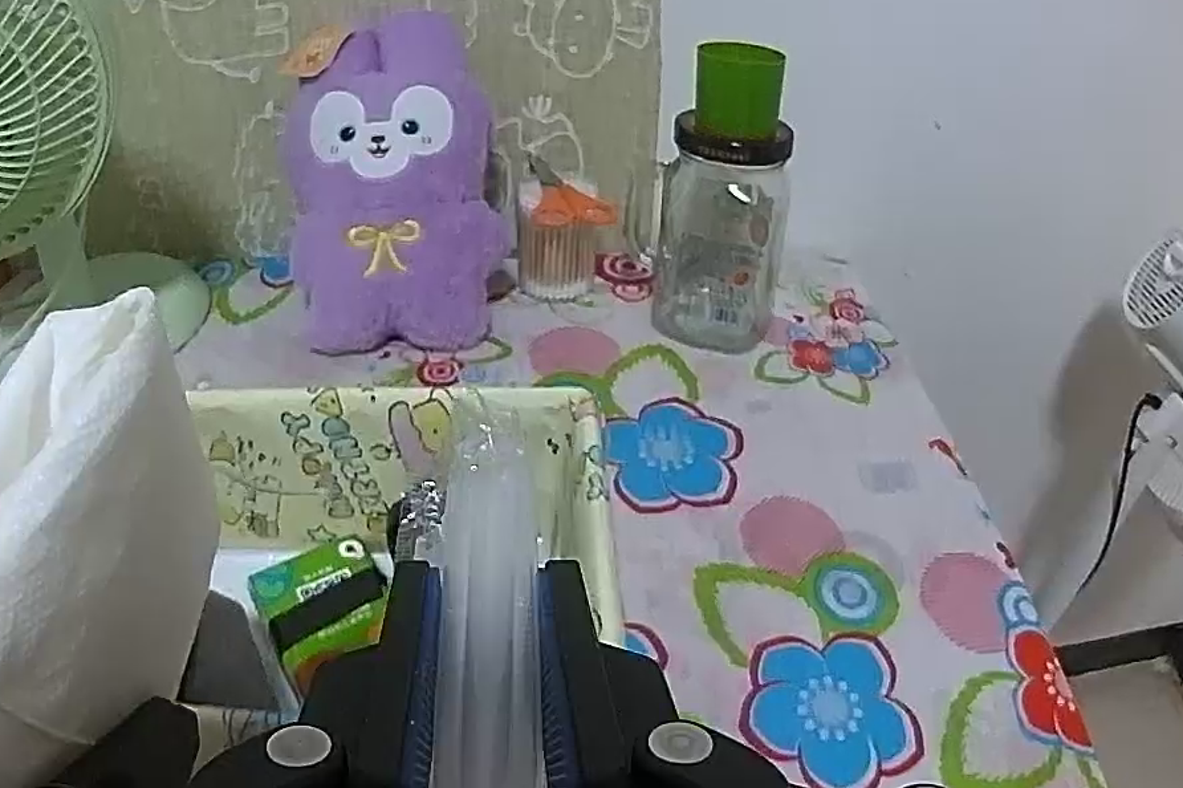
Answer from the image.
Operator: If something struck the floral cloth at (x=824, y=588) on its right as seen in the photo, would the floral cloth at (x=824, y=588) move toward the edge or the middle of the frame?
Robot: the middle
Operator: Is the purple plush bunny at (x=397, y=242) lost if only the right half of the frame is kept?
Robot: yes
Operator: To switch this shot from landscape to portrait, suppose you rotate it a quarter turn to the left, counterclockwise. Would the purple plush bunny at (x=397, y=242) then sit below or above the green cap at (x=736, y=73)?
Robot: below
Operator: If a slot were cut just big enough for the green cap at (x=736, y=73) to pass through lying flat, could the purple plush bunny at (x=397, y=242) also pass through it?
Robot: no
Operator: Sharing only one half of the picture, right or left, which half would mostly show the floral cloth at (x=824, y=588)?
Robot: right
Operator: If the robot must push one through a tight opening, which is the safer choice, the purple plush bunny at (x=397, y=242) or the green cap at (x=736, y=73)?
Robot: the green cap
